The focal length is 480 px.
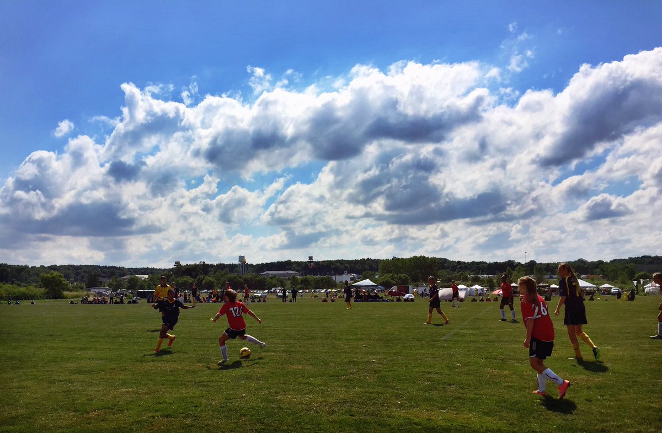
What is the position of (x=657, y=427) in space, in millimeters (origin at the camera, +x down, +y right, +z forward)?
(3155, 4872, 7180)

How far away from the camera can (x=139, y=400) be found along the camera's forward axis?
9125 millimetres

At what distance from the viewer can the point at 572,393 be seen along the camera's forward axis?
9.04m

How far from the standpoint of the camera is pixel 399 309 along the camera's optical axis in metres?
37.5

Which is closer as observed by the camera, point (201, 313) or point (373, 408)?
point (373, 408)

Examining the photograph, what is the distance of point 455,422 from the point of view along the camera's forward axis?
7504 millimetres

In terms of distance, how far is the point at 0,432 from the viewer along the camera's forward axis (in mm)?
7617

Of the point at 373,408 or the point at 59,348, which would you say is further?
the point at 59,348

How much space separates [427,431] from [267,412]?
2.69 meters

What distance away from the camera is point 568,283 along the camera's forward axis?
12.5 meters

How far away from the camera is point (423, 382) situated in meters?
9.91

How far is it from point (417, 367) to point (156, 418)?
19.7 ft

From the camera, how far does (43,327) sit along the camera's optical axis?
24.2m

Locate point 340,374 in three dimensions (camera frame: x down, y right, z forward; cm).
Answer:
(355, 22, 1080)

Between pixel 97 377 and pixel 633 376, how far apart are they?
39.3 feet

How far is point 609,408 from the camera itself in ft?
26.4

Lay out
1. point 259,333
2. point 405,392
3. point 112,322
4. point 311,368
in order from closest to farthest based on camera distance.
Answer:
point 405,392 → point 311,368 → point 259,333 → point 112,322

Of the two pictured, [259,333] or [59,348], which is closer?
[59,348]

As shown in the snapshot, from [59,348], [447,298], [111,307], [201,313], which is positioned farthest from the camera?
[447,298]

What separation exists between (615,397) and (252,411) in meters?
6.49

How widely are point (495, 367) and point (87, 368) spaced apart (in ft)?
33.3

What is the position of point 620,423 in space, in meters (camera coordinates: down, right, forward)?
(3.16, 4.42, 7.34)

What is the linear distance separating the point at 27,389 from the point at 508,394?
32.4 ft
